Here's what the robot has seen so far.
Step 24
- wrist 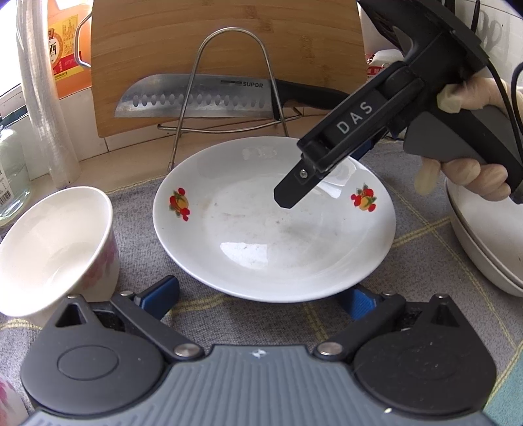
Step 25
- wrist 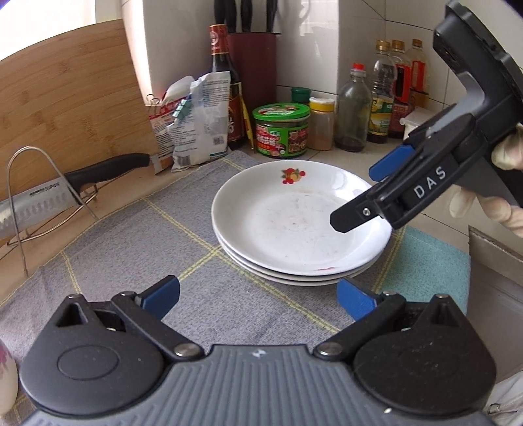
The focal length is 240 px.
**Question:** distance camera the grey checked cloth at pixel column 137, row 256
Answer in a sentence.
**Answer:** Looking through the camera, the grey checked cloth at pixel column 137, row 256 is about 24.6 centimeters away.

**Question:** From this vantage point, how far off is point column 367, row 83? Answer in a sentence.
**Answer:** The camera sees point column 367, row 83 at a depth of 42.4 centimeters.

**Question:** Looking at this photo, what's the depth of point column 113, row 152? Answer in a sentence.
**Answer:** The depth of point column 113, row 152 is 29.3 centimeters.

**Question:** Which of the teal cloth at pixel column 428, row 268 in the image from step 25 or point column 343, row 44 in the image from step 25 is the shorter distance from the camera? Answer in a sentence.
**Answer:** Weighing the teal cloth at pixel column 428, row 268 in the image from step 25 against point column 343, row 44 in the image from step 25 for camera distance, the nearer is the teal cloth at pixel column 428, row 268 in the image from step 25.

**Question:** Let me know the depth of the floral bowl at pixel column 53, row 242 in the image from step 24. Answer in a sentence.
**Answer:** The distance between the lens and the floral bowl at pixel column 53, row 242 in the image from step 24 is 14.1 centimeters.

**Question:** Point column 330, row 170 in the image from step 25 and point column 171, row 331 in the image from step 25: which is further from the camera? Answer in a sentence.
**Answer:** For point column 330, row 170 in the image from step 25 versus point column 171, row 331 in the image from step 25, the deeper object is point column 330, row 170 in the image from step 25.

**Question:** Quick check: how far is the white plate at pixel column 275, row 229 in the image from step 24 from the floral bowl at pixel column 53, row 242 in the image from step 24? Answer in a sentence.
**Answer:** In the real scene, the white plate at pixel column 275, row 229 in the image from step 24 and the floral bowl at pixel column 53, row 242 in the image from step 24 are separated by 18.1 centimeters, point to point.

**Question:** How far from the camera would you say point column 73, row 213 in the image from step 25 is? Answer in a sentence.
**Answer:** Judging by eye, point column 73, row 213 in the image from step 25 is 25.8 centimeters from the camera.

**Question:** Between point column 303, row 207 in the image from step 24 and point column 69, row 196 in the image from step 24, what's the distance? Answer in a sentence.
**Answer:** The 3D distance between point column 303, row 207 in the image from step 24 and point column 69, row 196 in the image from step 24 comes to 19.0 centimeters.

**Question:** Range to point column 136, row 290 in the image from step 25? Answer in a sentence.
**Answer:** Measured from the camera, point column 136, row 290 in the image from step 25 is 21.1 centimeters away.

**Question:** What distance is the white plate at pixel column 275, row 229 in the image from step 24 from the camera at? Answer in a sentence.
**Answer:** Seen from the camera, the white plate at pixel column 275, row 229 in the image from step 24 lies at a depth of 18.4 centimeters.

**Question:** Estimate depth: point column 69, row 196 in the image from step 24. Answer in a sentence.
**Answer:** Point column 69, row 196 in the image from step 24 is at a depth of 14.2 centimeters.

